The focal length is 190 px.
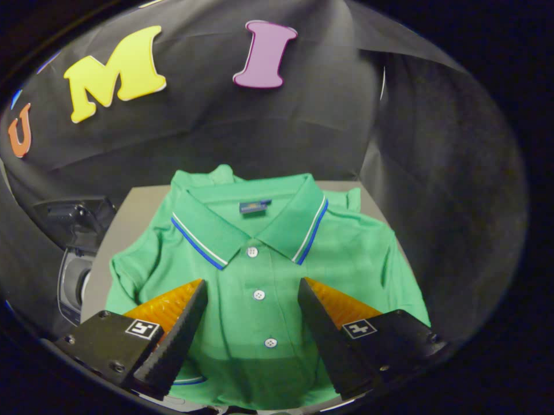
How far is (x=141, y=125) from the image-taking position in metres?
0.383

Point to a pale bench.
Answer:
[135, 207]

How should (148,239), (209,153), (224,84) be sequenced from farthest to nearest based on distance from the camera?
1. (209,153)
2. (224,84)
3. (148,239)

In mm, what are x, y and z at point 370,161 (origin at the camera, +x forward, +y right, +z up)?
(546, 314, 173)

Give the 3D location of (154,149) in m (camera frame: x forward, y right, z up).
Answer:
(0.464, -0.379, 0.214)

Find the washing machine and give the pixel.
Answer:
[73,270]

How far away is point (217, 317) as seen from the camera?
0.341 feet

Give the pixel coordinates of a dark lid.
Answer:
[74,215]

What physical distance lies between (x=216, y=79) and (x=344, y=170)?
52.7 cm

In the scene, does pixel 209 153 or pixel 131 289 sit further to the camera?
pixel 209 153

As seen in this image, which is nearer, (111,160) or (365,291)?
(365,291)

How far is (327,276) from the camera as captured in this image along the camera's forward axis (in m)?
0.137

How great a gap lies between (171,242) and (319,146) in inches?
21.33

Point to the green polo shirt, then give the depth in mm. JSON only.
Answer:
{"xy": [262, 276], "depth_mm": 132}

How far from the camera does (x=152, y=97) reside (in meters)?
0.327

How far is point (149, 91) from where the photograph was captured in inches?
11.96

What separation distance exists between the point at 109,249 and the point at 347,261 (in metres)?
0.239

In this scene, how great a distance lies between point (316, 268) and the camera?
0.464ft

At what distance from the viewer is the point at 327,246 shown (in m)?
0.159

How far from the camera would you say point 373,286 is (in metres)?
0.128

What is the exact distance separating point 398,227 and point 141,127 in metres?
0.855
